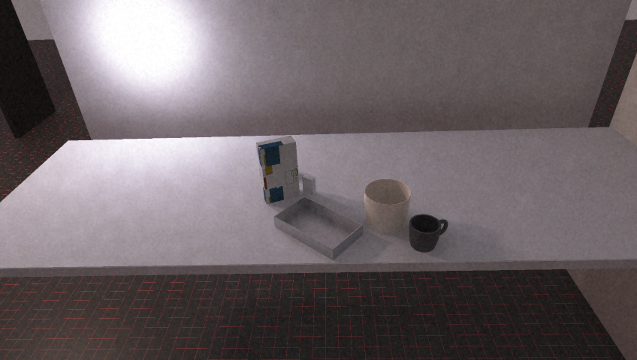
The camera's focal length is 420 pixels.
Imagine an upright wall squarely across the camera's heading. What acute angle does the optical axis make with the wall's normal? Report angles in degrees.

Approximately 33°

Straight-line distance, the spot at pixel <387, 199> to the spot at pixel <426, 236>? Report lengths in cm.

Approximately 18.7 centimeters

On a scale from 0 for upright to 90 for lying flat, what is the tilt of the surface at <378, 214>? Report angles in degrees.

Approximately 2°

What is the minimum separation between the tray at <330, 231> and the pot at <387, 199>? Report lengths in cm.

Approximately 2.8 centimeters

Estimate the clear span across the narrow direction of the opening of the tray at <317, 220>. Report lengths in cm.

Approximately 10.7 centimeters

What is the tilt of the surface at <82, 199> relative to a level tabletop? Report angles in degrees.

Approximately 0°

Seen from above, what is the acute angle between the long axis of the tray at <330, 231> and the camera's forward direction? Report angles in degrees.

Approximately 47°

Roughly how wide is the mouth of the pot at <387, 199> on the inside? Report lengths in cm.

Approximately 10.8 centimeters

